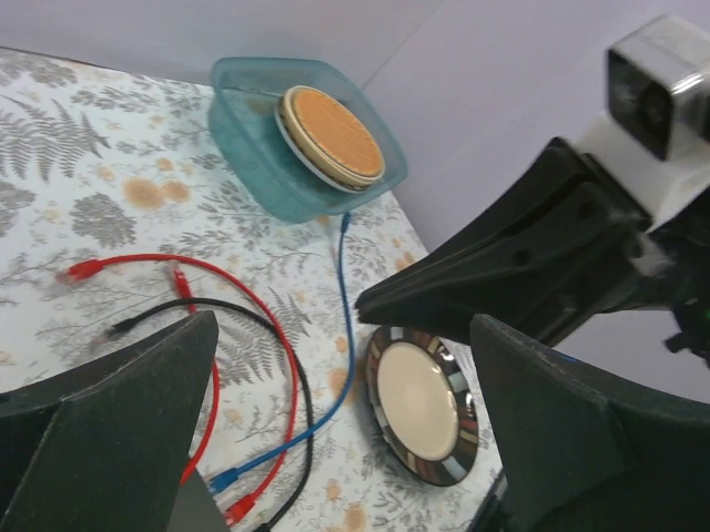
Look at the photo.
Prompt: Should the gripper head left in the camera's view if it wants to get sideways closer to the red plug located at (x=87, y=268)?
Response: yes

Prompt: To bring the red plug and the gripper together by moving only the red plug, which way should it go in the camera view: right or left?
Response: right

